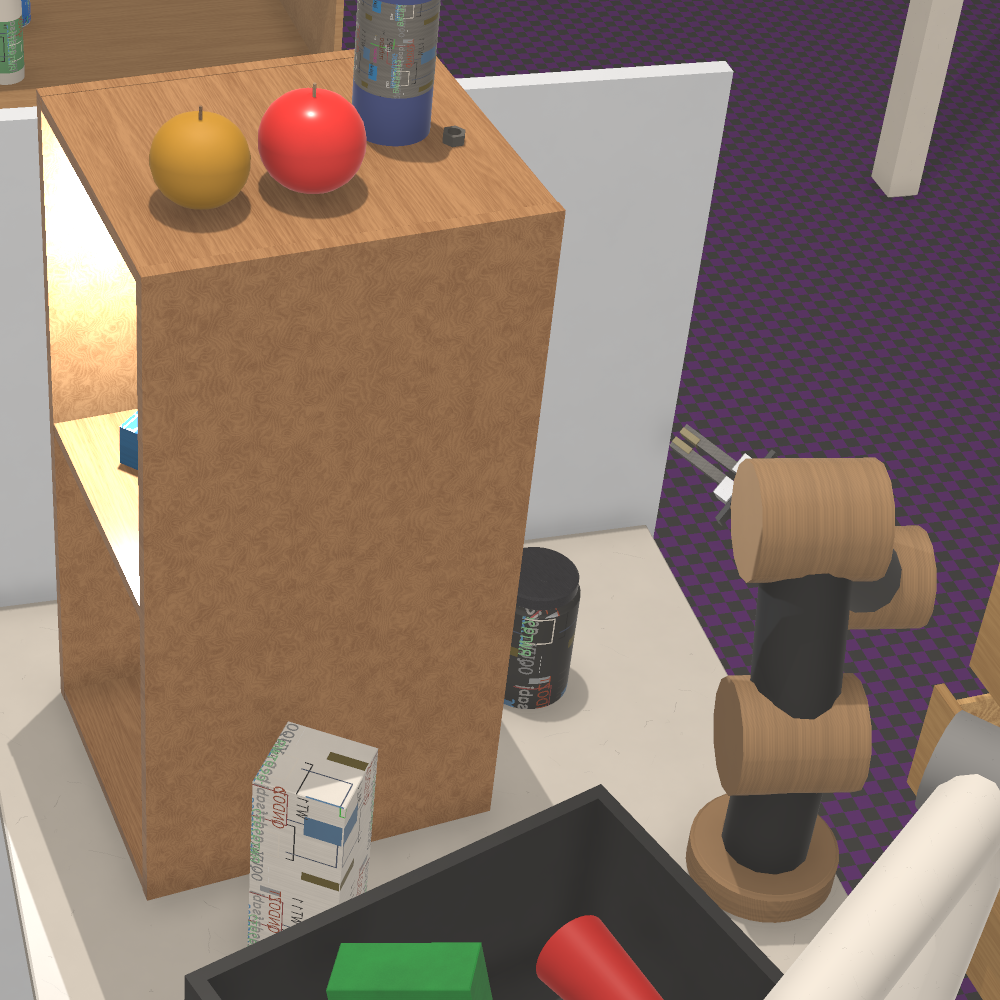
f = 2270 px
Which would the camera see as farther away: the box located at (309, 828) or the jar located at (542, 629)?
the jar
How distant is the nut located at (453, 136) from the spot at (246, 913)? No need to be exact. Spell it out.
two feet
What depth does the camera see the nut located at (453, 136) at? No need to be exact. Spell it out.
six feet
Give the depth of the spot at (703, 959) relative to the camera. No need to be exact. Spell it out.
six feet
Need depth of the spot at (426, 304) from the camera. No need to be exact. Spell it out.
five feet
